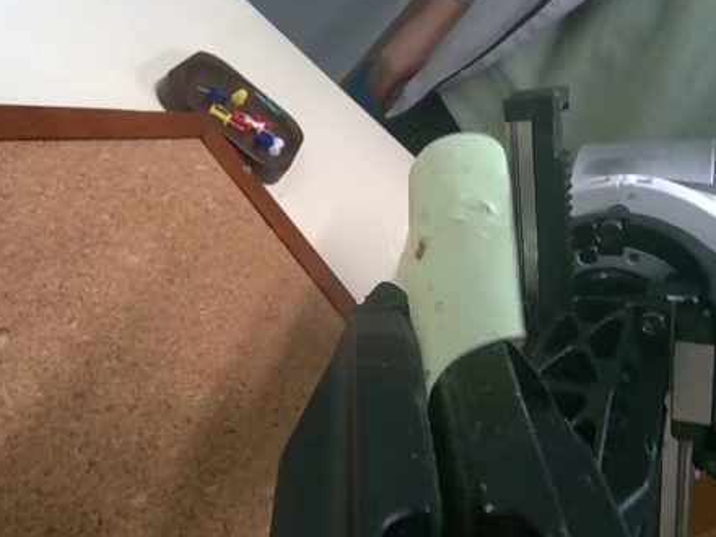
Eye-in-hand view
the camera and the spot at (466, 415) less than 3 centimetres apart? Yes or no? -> no
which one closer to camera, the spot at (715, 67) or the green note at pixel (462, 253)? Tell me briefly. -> The green note at pixel (462, 253), I think.
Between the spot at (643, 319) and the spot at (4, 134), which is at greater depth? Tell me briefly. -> I'd go with the spot at (4, 134).
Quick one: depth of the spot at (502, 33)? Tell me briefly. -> About 68.1 centimetres.
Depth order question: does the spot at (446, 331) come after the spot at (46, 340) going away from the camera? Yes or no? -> no
